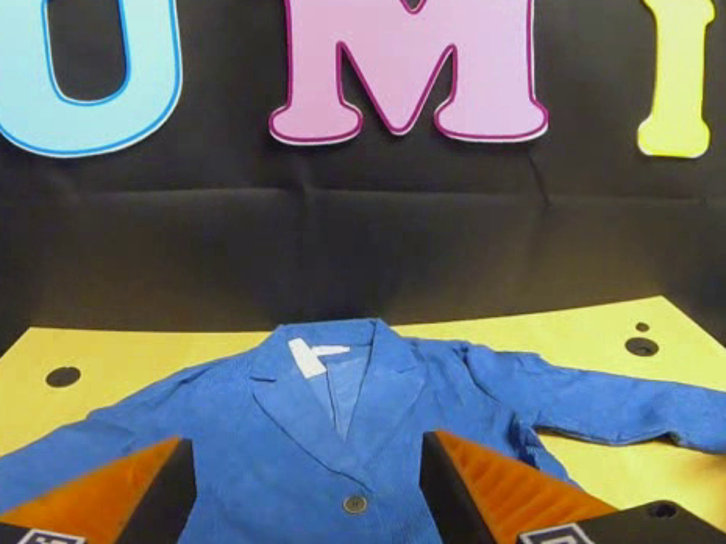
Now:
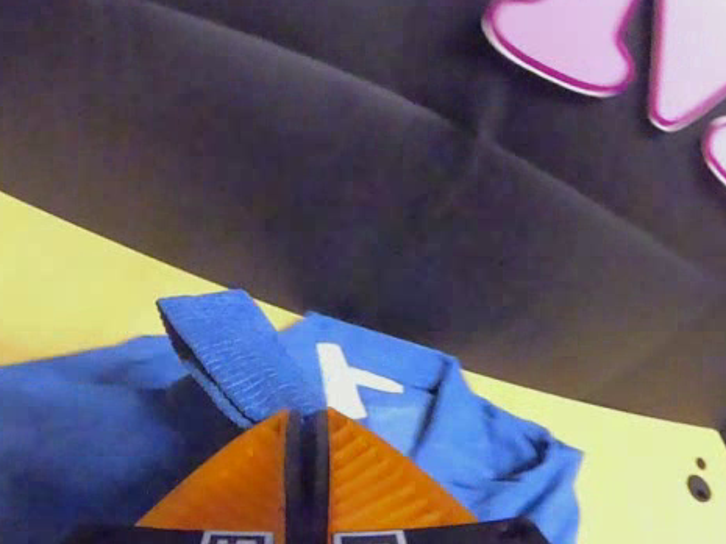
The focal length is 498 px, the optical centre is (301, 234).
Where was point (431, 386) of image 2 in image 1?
[368, 341]
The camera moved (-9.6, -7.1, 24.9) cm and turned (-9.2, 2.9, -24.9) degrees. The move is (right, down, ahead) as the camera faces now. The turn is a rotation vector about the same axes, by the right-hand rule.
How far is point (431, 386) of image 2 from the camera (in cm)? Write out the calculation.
Match in image 1: (368, 341)
Lens distortion: too large to triangulate
Depth ≈ 40.2 cm
